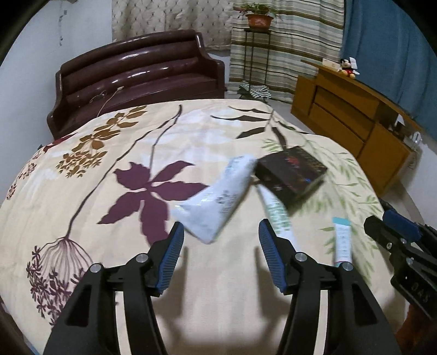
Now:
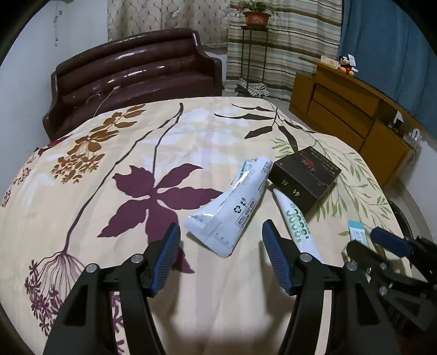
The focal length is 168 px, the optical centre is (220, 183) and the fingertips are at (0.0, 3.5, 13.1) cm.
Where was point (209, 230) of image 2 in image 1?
[194, 218]
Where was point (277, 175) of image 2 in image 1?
[261, 171]
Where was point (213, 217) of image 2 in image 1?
[199, 207]
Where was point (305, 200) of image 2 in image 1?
[287, 195]
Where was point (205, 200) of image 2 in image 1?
[194, 192]
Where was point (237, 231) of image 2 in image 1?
[220, 220]
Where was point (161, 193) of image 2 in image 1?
[155, 186]
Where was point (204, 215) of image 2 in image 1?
[191, 205]
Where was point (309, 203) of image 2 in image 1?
[290, 198]
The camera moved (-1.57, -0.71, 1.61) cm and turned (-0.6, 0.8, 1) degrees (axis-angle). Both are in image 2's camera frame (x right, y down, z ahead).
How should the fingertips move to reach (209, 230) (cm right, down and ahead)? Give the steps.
In image 1: (194, 218)
Lens distortion: small
Without the rotation = (194, 218) rotated by (0.6, -0.8, -1) degrees = (192, 217)
Shift in x = 192 − 209 = -17 px
Pixels from centre = 192 − 220 = -28 px
Depth = (focal length × move right − pixels from centre × move ahead) ÷ shift = (168 × (-1.57) − (-28) × 1.61) ÷ (-17) = (-263.76 − (-45.08)) ÷ (-17) = -218.68 ÷ (-17) = 12.9 cm
Right of the camera = (x − centre x) × depth ÷ focal length = (209 − 220) × 12.9 ÷ 168 = -0.8 cm
Down from the camera = (y − centre y) × depth ÷ focal length = (230 − 183) × 12.9 ÷ 168 = 3.6 cm
From the fingertips = (right, down, depth) − fingertips = (-0.8, 3.6, 12.9) − (0.0, 3.5, 13.1) = (-0.8, 0.1, -0.2) cm
Would closing now pinch that exact spot? yes
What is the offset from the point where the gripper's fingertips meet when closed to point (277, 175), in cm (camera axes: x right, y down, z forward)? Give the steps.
In image 1: (261, 171)
Lens distortion: too large to triangulate
Depth by eye ≈ 15.7 cm
Right of the camera ≈ 5.6 cm
Down from the camera ≈ -0.8 cm
From the fingertips = (right, down, depth) − fingertips = (5.6, -0.8, 15.7) − (0.0, 3.5, 13.1) = (5.6, -4.3, 2.6) cm
Would closing now pinch that exact spot? no
